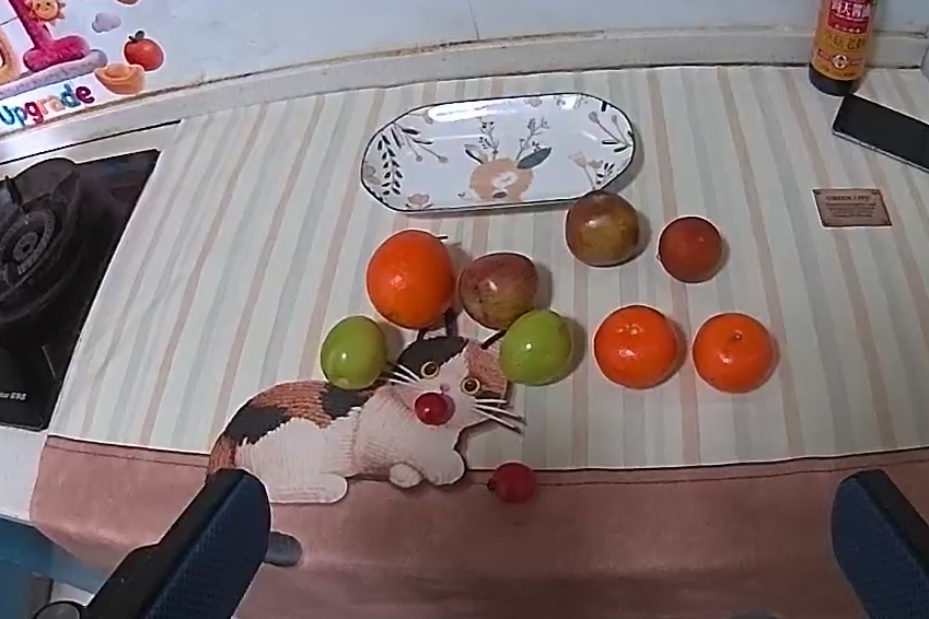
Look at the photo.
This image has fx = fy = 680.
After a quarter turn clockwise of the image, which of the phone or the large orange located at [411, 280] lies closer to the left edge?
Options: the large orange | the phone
the large orange
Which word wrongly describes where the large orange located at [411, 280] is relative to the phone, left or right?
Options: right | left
right
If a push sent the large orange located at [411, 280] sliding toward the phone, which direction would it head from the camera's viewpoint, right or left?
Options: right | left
right
